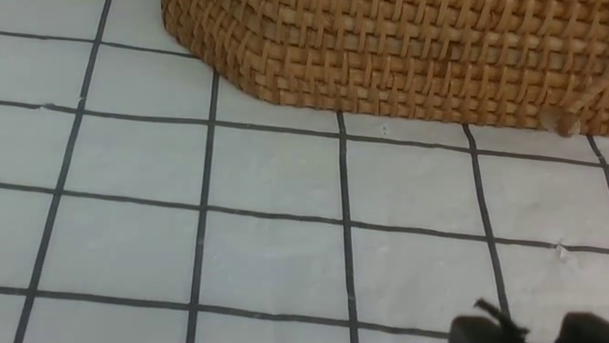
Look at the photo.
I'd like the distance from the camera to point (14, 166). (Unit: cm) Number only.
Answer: 28.3
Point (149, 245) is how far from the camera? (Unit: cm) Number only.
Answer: 27.0
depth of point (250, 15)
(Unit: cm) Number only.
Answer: 29.6
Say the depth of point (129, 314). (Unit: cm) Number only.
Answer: 25.0
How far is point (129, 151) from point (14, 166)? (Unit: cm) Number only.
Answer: 4.2
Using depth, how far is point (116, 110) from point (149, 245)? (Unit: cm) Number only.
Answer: 6.8
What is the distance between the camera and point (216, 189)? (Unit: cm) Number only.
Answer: 29.3
